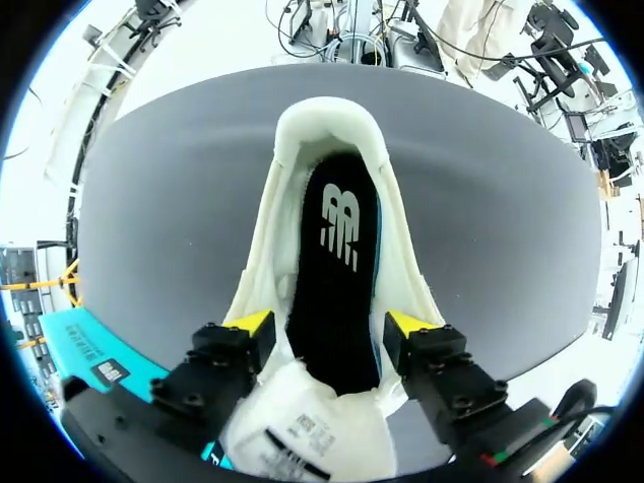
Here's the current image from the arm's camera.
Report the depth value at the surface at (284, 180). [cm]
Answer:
10.7 cm
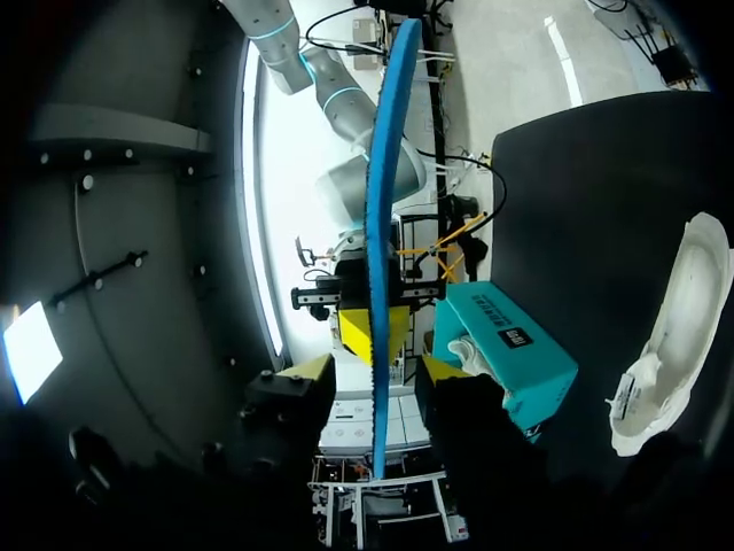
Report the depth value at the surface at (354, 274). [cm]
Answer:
23.9 cm
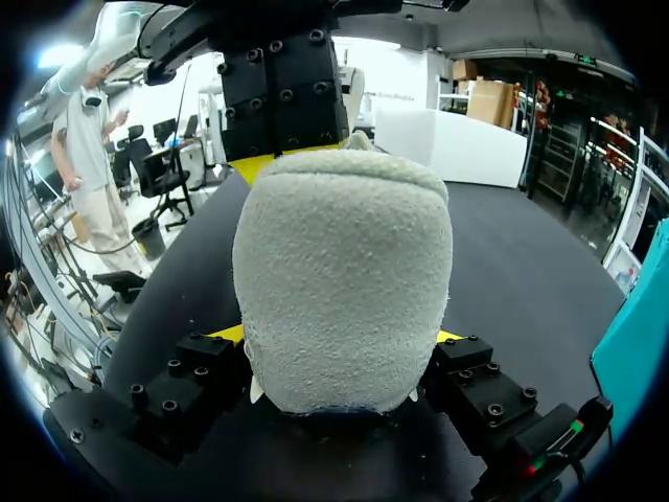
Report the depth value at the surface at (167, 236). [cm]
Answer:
158.7 cm
